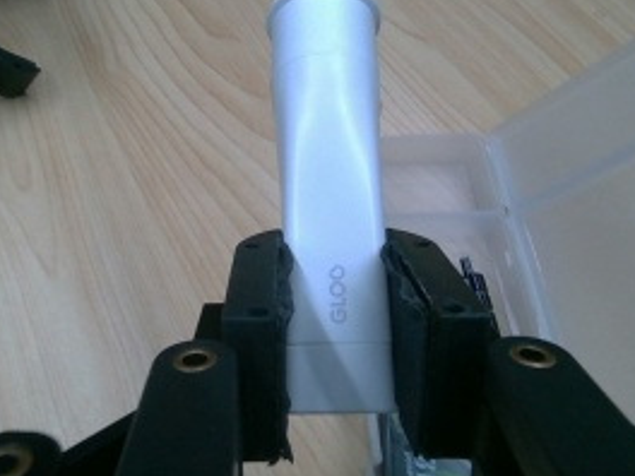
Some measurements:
please estimate depth for the white tube located at column 328, row 174
In centimetres, please. Round it.
=> 11 cm
how far apart the surface at column 164, row 1 and the white tube located at column 328, row 174
In centimetres, please. Round it.
=> 25 cm
How far from the camera would you say the surface at column 395, row 453 is? In centimetres, please. Round it.
=> 18 cm
The surface at column 340, row 328 closer than 23 cm to the lens?
=> yes
What's the camera's distance to the surface at column 95, row 203? In centimetres, please. Round it.
=> 24 cm
How much more distant than the surface at column 85, row 417 is the surface at column 164, row 1? In centimetres, please. Round it.
=> 11 cm
